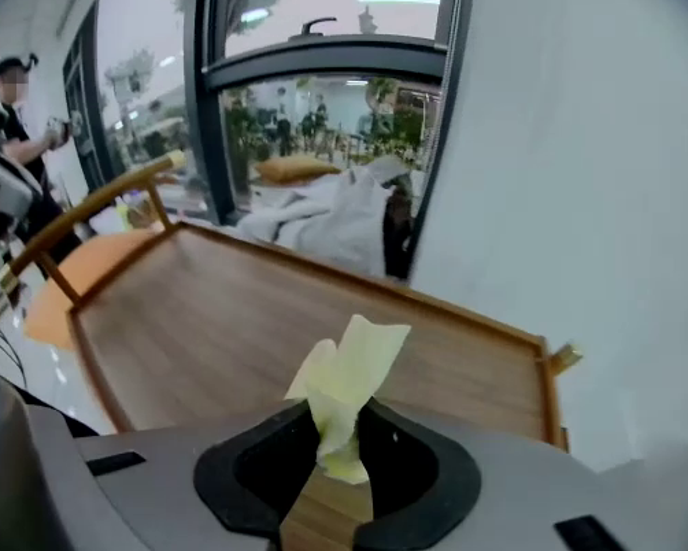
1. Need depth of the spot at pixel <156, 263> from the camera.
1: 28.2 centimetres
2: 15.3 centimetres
1
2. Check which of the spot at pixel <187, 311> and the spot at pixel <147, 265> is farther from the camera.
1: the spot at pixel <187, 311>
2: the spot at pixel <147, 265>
2
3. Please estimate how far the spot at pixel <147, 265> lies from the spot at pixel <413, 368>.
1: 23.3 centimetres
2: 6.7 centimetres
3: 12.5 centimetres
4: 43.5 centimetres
4
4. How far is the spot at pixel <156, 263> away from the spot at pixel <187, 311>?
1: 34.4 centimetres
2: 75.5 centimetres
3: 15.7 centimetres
3
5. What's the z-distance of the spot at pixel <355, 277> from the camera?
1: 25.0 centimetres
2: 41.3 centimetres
1
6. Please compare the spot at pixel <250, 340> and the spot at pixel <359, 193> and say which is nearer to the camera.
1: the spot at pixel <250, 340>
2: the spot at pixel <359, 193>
1
